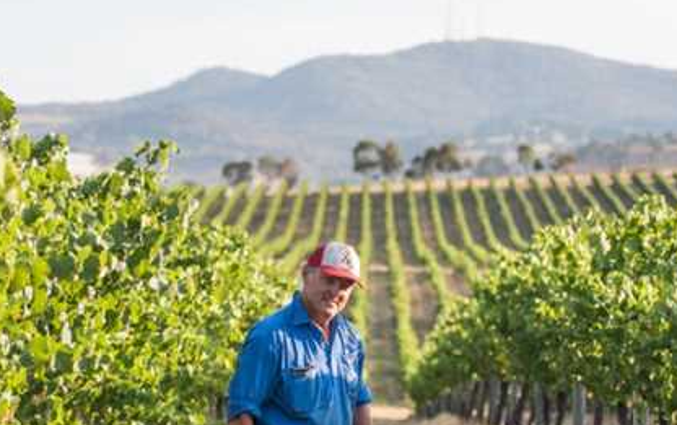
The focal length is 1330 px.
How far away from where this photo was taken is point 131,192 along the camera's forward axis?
11952 mm

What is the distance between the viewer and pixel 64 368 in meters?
9.21

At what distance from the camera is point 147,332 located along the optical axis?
1217 centimetres

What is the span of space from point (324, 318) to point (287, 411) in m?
0.57

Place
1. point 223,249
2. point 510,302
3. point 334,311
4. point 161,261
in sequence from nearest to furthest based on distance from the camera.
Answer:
1. point 334,311
2. point 161,261
3. point 223,249
4. point 510,302

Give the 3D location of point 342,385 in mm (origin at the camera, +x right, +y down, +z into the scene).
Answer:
(24, 1009, 7731)

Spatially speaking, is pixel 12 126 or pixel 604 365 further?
pixel 604 365

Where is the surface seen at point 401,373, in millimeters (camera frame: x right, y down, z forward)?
(3027, 7790, 63965)

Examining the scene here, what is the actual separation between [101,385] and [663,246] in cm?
814

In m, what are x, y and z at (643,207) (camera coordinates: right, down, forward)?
(4.10, -0.06, 17.91)

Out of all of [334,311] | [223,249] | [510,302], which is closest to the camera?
[334,311]

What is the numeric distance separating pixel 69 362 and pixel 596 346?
9121mm

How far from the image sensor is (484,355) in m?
34.5

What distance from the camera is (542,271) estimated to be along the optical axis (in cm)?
2271

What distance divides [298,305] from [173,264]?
7246 millimetres

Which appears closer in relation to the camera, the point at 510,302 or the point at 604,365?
the point at 604,365

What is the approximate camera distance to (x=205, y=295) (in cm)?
1656

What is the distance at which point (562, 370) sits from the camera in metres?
21.2

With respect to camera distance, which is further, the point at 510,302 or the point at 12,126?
the point at 510,302

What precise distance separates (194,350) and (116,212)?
13.1 ft

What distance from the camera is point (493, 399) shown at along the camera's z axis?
42.7m

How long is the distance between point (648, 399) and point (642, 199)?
14.7 feet

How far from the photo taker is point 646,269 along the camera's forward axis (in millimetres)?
16640
